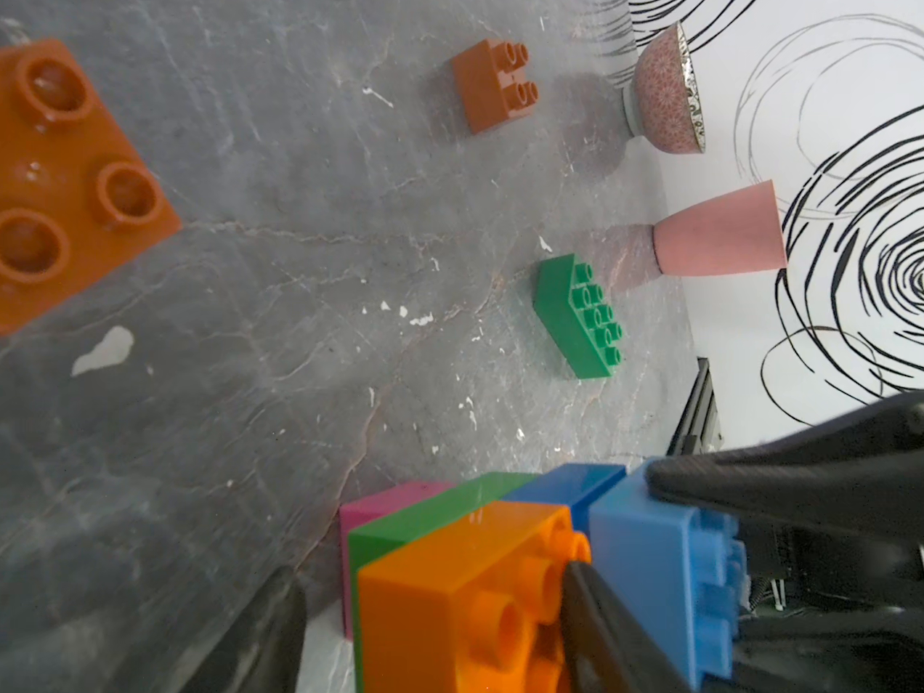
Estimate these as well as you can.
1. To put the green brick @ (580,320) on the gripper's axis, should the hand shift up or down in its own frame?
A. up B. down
B. down
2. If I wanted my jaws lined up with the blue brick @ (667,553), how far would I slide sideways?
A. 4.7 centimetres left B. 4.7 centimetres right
B. 4.7 centimetres right
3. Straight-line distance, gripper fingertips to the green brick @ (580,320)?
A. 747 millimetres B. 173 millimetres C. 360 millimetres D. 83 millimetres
B. 173 millimetres
